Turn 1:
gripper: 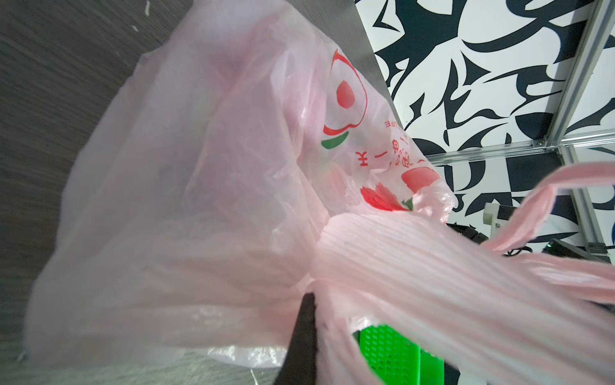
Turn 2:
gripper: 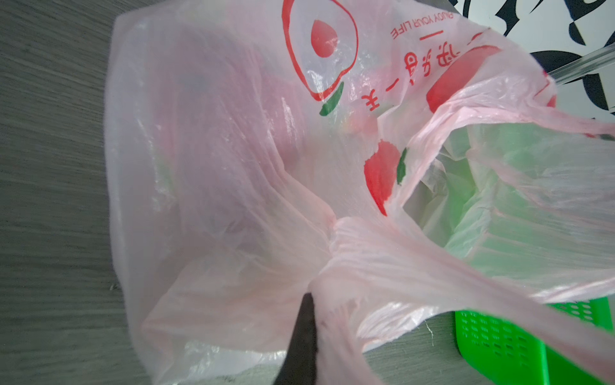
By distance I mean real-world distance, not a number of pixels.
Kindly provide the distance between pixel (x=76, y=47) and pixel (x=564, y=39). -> The estimated distance from pixel (x=564, y=39) to pixel (x=76, y=47) is 0.993 m.
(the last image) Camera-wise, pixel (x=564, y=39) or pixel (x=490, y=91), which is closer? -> In the depth comparison of pixel (x=564, y=39) and pixel (x=490, y=91), the closer one is pixel (x=490, y=91).
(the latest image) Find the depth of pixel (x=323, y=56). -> Seen from the camera, pixel (x=323, y=56) lies at a depth of 0.157 m.
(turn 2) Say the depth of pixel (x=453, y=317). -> The estimated depth of pixel (x=453, y=317) from the camera is 0.291 m.
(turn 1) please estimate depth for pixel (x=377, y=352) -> Along the camera's viewing axis, pixel (x=377, y=352) is 0.322 m out.
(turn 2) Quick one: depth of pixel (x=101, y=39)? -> Relative to the camera, pixel (x=101, y=39) sits at a depth of 0.154 m.
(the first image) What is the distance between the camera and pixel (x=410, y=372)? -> The estimated depth of pixel (x=410, y=372) from the camera is 0.276 m.
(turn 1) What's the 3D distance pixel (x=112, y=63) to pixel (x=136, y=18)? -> A straight line from pixel (x=112, y=63) to pixel (x=136, y=18) would be 0.034 m long.
